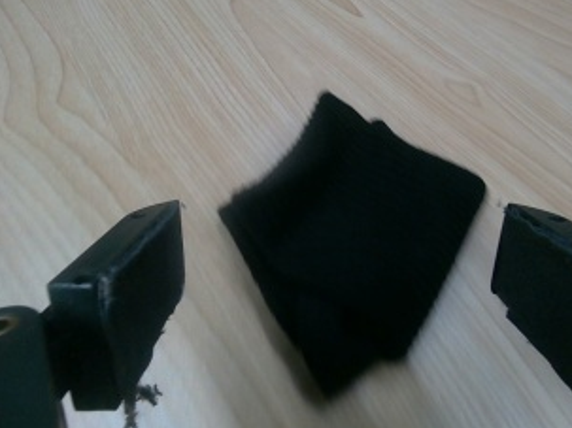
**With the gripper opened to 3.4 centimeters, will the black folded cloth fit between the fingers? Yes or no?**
No.

